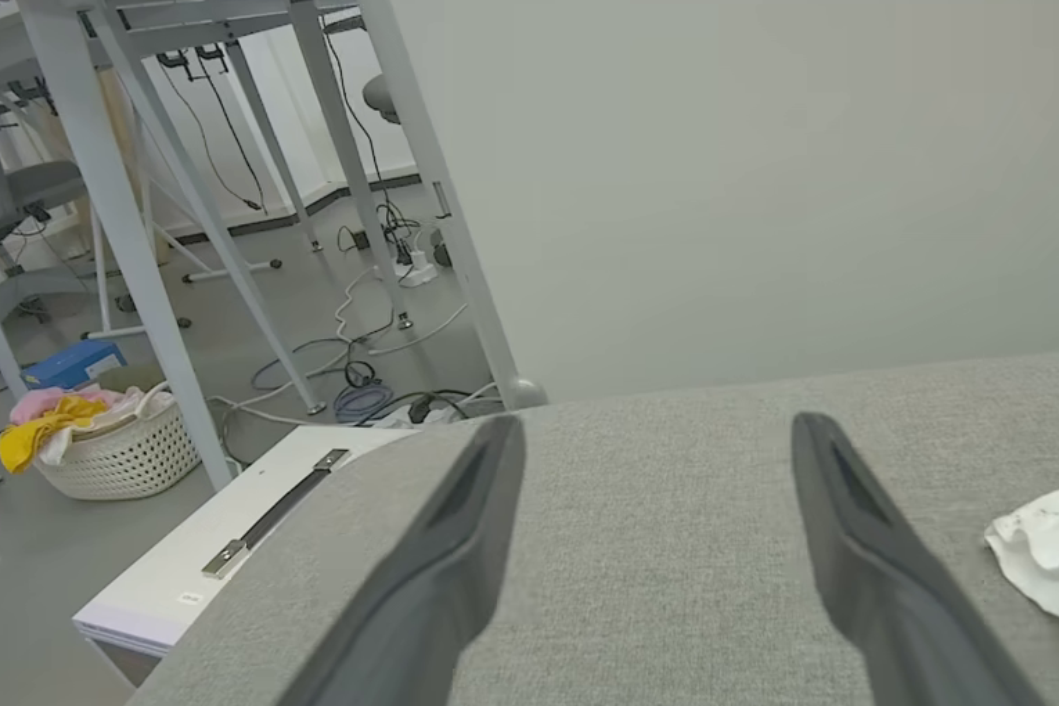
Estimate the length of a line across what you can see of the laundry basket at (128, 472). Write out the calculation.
Physical size ≈ 12.9 cm
Edges: (103, 431), (142, 495)
Size in the image = sqrt((142 - 103)^2 + (495 - 431)^2) = 75 px
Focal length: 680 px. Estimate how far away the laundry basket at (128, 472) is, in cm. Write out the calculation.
Depth = focal length * physical size / size in the image = 680 * 12.9 / 75 = 117.0 cm
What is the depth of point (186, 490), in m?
1.168
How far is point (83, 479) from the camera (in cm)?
111.0
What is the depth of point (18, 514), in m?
1.268
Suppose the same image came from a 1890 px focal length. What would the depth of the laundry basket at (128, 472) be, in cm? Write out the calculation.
Depth = focal length * physical size / size in the image = 1890 * 12.9 / 75 = 325.1 cm
